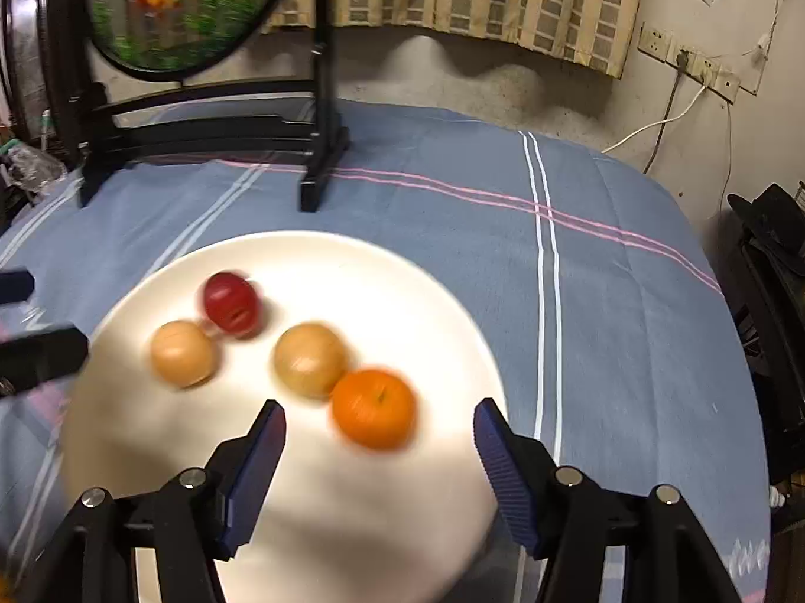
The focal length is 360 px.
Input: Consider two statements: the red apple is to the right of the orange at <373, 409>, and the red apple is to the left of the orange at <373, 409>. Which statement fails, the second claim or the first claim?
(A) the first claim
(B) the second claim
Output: (A)
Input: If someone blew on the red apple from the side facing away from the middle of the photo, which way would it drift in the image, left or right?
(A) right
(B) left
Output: (A)
